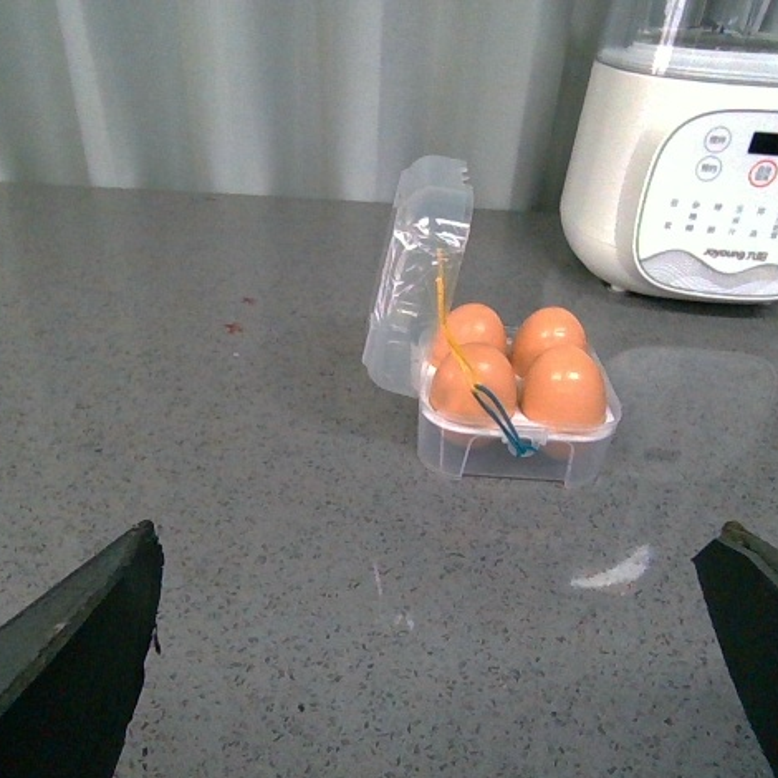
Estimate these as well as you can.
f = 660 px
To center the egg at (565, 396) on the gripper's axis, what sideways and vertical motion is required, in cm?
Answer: right by 8.3 centimeters, down by 8.1 centimeters
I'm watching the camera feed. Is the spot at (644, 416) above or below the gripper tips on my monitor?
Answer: above
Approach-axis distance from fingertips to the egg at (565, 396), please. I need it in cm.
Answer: ~19.4 centimeters
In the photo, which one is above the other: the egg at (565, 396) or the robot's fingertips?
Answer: the egg at (565, 396)
